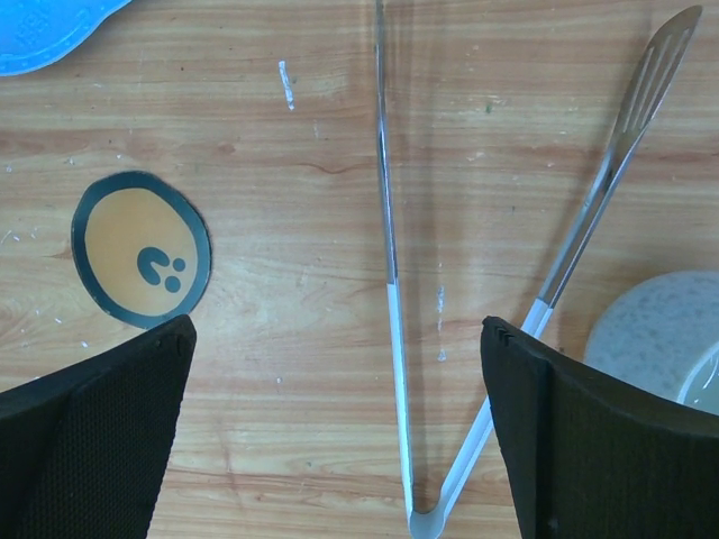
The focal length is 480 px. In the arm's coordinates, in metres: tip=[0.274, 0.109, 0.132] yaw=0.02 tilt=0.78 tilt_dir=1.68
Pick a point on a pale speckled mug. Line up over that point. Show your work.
Pale speckled mug: pixel (710, 339)
Where the gripper would land: (367, 281)
Error right in the image ≈ 0.131 m
Error up in the image ≈ -0.011 m
Image right, in the arm's axes = (cos(yaw), sin(yaw)) = (cos(0.02), sin(0.02)) = (1.000, 0.020)
Image up, in the arm's axes = (-sin(yaw), cos(yaw)) = (-0.020, 1.000)
Move = error right × image right + error up × image up = 0.131 × (1.000, 0.020) + (-0.011) × (-0.020, 1.000) = (0.131, -0.008) m
Target = tip + move = (0.274, 0.109) + (0.131, -0.008) = (0.405, 0.101) m
Length of the move = √(0.131² + (-0.008)²) = 0.131 m
Lined up already (within 0.02 m)? 0.131 ≥ 0.02, so no
